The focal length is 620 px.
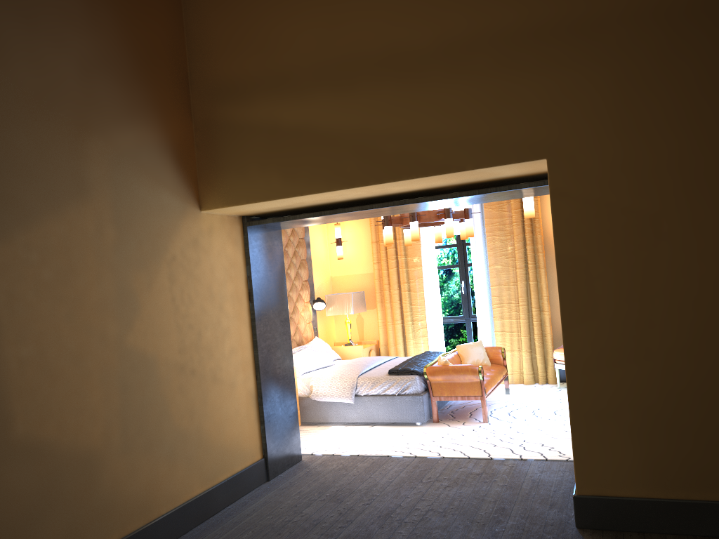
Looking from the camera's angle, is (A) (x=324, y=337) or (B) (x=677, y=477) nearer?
(B) (x=677, y=477)

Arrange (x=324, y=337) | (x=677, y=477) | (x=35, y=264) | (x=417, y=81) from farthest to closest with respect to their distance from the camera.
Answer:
(x=324, y=337) > (x=417, y=81) > (x=677, y=477) > (x=35, y=264)

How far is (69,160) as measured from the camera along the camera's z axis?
3.53 meters

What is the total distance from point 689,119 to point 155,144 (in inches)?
130

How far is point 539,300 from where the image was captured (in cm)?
825

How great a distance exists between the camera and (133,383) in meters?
3.85

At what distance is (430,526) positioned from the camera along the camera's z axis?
392 centimetres

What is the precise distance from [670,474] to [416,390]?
128 inches

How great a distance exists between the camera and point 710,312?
11.2 feet

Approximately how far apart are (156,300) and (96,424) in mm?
905

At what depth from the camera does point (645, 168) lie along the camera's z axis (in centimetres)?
350

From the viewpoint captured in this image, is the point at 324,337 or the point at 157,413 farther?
the point at 324,337

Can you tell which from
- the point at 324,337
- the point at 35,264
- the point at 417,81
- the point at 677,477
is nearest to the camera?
the point at 35,264

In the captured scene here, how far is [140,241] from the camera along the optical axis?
4.01m

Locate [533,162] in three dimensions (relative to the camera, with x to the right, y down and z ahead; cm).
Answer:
(105, -73, 378)

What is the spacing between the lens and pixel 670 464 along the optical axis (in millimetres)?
3501

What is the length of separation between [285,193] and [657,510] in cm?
304

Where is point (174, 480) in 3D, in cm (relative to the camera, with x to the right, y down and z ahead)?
(-123, 131, 412)

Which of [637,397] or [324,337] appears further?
[324,337]

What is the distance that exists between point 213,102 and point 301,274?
412 cm

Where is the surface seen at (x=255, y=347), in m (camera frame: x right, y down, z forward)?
(-0.86, 0.54, 5.13)

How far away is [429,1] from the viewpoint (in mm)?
3930

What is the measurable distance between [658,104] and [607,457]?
2029 millimetres
